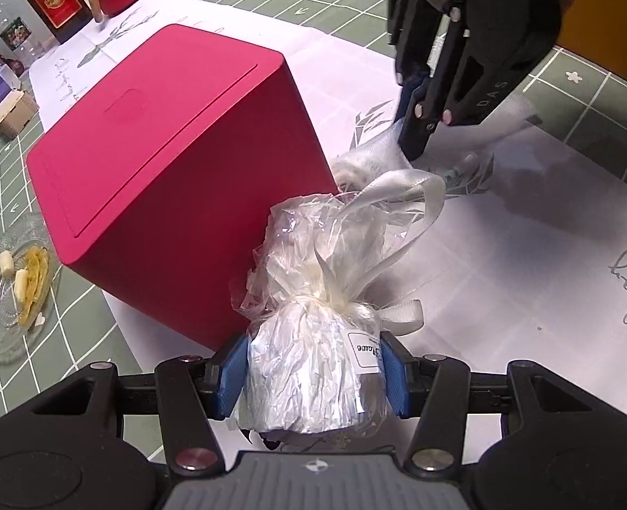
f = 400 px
farther object (the spot at (58,122) | the spot at (207,197)): The spot at (58,122).
spatial distance the spot at (476,449) to the box near (163,177): 17.5 centimetres.
the spot at (58,122)–the spot at (137,345) distance: 14.6 centimetres.
the spot at (382,457) camera distance: 6.2 centimetres.
depth to the box near (163,177): 13.4 centimetres.
